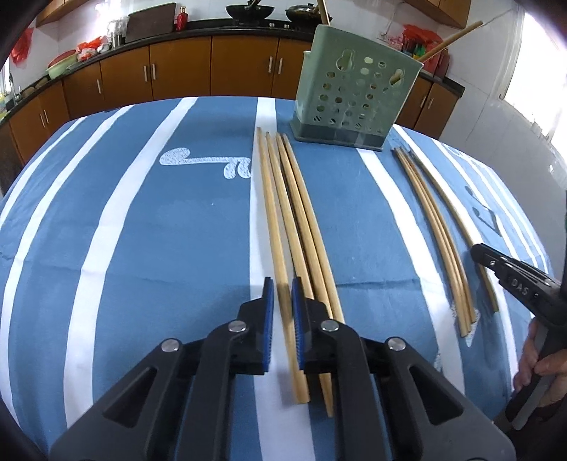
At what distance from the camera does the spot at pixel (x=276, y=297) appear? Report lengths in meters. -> I'd estimate 0.129 m.
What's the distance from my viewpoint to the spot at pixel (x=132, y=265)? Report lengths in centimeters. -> About 12.3 cm.
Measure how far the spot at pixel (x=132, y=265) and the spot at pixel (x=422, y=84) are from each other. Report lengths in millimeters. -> Straight line: 1879 mm.
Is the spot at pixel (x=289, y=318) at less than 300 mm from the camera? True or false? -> true
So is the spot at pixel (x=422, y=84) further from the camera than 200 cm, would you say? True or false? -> false
